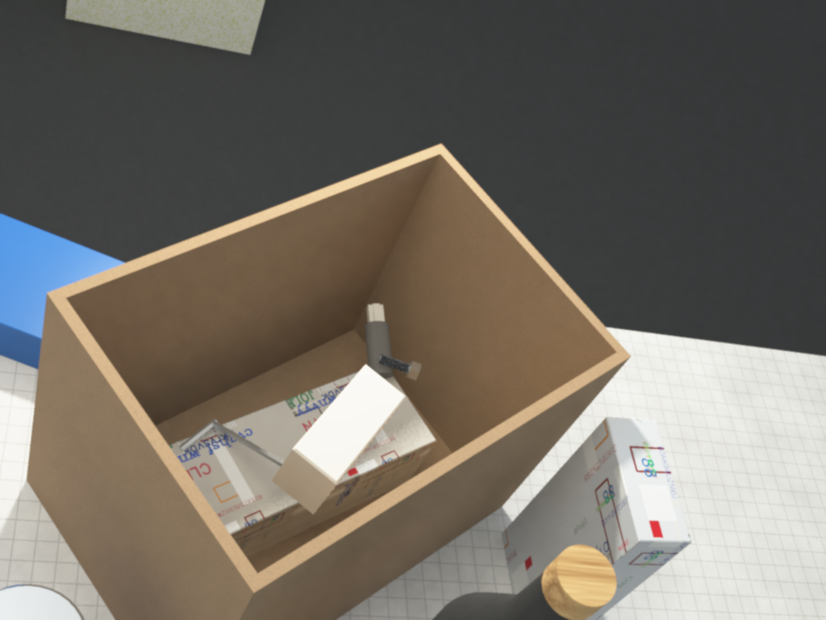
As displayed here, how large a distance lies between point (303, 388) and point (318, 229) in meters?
0.186

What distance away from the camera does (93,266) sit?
82.7cm

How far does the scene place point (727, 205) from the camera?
2.285 meters

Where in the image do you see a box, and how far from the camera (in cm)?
(604,509), 70.8 cm

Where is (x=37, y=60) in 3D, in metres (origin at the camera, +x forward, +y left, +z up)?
(1.893, 0.653, 0.433)

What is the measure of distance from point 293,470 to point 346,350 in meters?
0.257

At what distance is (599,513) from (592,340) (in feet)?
0.373

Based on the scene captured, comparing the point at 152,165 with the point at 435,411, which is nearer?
the point at 435,411

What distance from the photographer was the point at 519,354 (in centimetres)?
77.4

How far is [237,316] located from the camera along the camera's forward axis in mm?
753

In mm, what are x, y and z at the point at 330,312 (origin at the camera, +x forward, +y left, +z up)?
(858, 65, -2)

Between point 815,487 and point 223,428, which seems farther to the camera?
point 815,487

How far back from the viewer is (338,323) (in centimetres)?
88.7

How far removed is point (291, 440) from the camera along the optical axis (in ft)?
2.496

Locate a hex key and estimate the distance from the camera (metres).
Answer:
[231, 435], 0.726 metres

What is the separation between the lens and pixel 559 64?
2.385 meters

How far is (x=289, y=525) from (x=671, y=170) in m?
1.712

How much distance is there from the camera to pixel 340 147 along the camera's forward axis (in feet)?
6.597

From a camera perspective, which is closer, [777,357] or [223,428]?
[223,428]
